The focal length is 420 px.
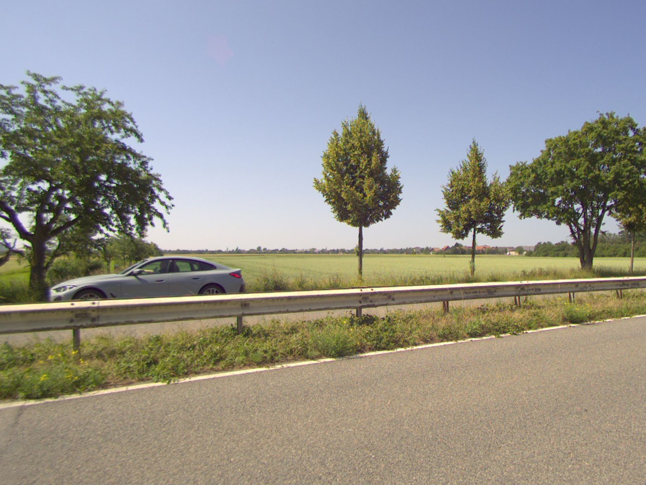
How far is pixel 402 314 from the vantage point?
24.5ft

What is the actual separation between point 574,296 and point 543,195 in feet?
82.3

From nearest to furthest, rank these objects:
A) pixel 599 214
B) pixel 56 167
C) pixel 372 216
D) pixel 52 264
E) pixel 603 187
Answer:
pixel 56 167, pixel 372 216, pixel 603 187, pixel 599 214, pixel 52 264

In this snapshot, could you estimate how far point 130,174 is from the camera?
1559 cm

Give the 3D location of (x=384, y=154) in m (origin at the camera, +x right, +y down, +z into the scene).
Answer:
(3.79, -5.11, 25.14)

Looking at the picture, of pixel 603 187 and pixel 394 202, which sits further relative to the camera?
pixel 603 187

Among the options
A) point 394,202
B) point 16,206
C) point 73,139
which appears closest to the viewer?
point 73,139

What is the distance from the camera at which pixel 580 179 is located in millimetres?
29491

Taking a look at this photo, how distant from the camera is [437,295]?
25.2 ft

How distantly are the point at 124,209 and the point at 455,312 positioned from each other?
13956 millimetres

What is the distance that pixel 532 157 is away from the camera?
31.3 meters

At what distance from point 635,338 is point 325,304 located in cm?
512

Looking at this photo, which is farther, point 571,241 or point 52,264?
point 52,264

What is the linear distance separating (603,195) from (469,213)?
36.9 ft

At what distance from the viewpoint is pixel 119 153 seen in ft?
54.9

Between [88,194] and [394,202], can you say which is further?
[394,202]

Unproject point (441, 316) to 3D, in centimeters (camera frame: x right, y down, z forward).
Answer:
(217, 129, 744)

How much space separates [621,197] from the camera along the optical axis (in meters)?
32.6

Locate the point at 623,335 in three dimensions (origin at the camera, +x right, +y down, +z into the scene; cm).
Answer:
(507, 150, 663)

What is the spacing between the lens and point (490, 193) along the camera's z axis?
1085 inches

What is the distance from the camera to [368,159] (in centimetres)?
2345

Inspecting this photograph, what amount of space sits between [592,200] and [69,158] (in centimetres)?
3045

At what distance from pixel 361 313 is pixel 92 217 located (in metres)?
13.6
